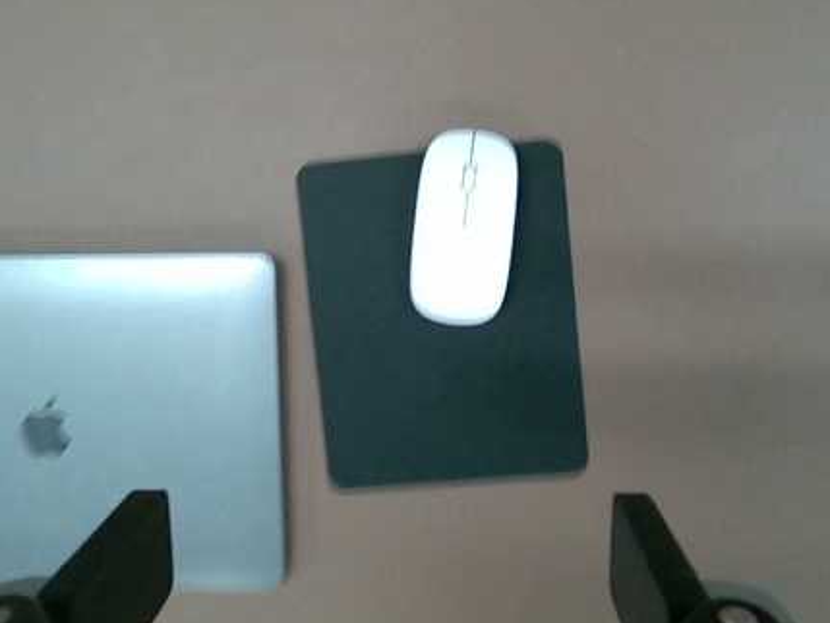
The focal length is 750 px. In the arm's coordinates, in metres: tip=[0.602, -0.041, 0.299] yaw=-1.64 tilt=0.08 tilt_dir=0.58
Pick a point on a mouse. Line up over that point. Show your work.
Mouse: pixel (465, 225)
Where the gripper would land: (444, 334)
Gap right in the picture ≈ 0.014 m
Gap up in the picture ≈ 0.067 m
Picture right, in the arm's axes = (cos(yaw), sin(yaw)) = (cos(-1.64), sin(-1.64)) = (-0.069, -0.998)
Picture up, in the arm's axes = (-sin(yaw), cos(yaw)) = (0.998, -0.069)
Move = gap right × picture right + gap up × picture up = 0.014 × (-0.069, -0.998) + 0.067 × (0.998, -0.069) = (0.066, -0.019) m
Goal = tip + move = (0.602, -0.041) + (0.066, -0.019) = (0.668, -0.060) m
Distance to move = √(0.066² + (-0.019)²) = 0.069 m
Lined up already (within 0.02 m)? 0.069 ≥ 0.02, so no
